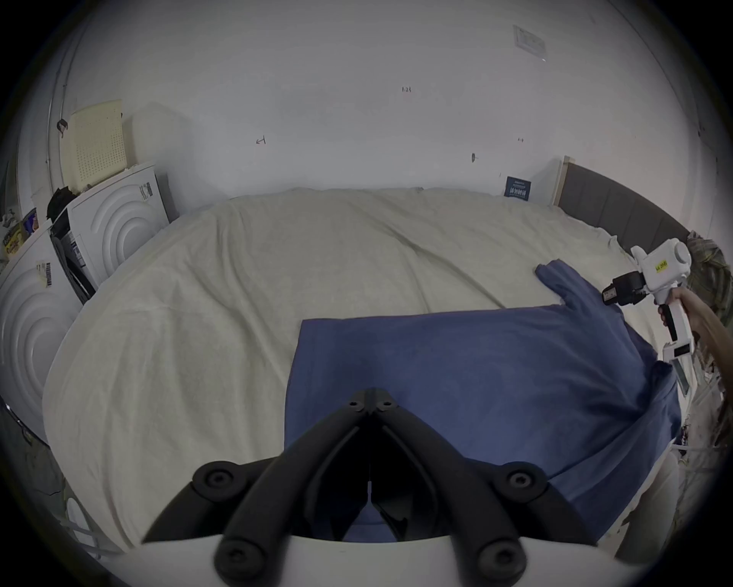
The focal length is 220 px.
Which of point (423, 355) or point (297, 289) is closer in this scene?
point (423, 355)

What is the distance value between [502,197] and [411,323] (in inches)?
38.38

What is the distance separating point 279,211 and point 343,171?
42.7 cm

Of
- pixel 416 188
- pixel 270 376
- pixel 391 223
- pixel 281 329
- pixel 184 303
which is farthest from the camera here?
pixel 416 188

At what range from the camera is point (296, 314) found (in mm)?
277

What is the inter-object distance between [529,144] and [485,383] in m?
1.248

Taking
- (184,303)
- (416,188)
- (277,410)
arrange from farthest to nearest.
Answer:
(416,188) > (184,303) > (277,410)

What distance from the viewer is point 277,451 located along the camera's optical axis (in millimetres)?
150

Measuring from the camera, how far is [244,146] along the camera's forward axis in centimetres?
74.8

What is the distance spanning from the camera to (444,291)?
0.313 m

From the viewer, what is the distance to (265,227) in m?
0.506

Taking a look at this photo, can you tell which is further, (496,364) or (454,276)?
(454,276)

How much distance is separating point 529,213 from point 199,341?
1063 millimetres

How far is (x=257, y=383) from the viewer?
0.654ft

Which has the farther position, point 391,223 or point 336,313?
point 391,223

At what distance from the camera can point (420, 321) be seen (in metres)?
0.261

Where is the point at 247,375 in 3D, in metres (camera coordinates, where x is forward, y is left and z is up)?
(0.205, 0.130, -0.089)

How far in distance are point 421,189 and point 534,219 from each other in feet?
1.557

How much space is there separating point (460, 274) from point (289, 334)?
28.1 cm

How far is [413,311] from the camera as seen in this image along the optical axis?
0.282m

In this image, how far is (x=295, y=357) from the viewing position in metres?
0.224

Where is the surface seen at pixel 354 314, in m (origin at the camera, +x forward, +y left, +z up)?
(0.278, 0.017, -0.026)

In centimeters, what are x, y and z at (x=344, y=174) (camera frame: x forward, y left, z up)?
(87.6, 9.8, 53.5)
